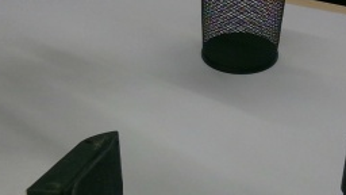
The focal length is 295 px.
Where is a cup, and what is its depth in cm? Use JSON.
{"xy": [241, 18], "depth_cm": 25.5}
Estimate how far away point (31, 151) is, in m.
0.22
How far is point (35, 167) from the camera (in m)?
0.21
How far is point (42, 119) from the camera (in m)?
0.25
